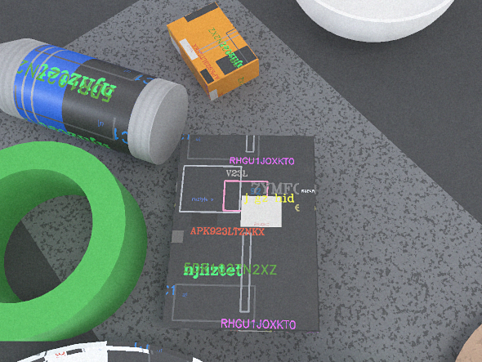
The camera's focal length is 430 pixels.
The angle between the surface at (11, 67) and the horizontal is 15°.
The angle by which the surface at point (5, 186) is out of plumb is 0°.
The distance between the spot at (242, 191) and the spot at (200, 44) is 12.3cm.
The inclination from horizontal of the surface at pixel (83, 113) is 44°.
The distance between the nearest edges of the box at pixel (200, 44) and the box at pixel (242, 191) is 4.3cm.
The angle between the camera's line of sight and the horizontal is 69°.
